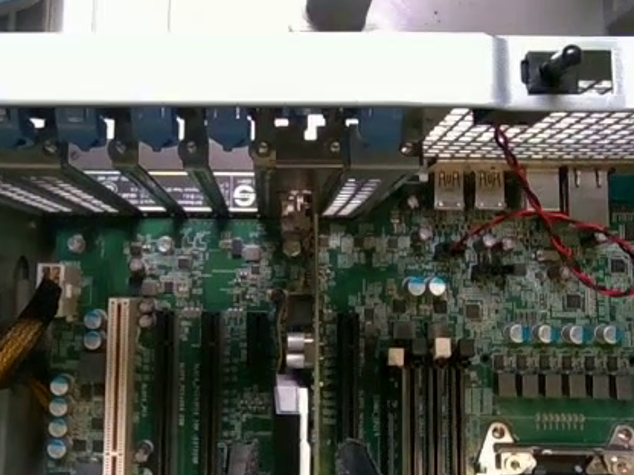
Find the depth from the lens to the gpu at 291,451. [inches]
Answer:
approximately 7.8 inches
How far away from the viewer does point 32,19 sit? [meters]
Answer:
approximately 0.294 meters
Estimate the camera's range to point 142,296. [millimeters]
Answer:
approximately 271 millimeters
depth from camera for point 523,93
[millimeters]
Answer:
approximately 136 millimeters
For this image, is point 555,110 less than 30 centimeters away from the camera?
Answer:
yes
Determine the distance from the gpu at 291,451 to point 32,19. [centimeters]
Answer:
approximately 24.9 centimeters
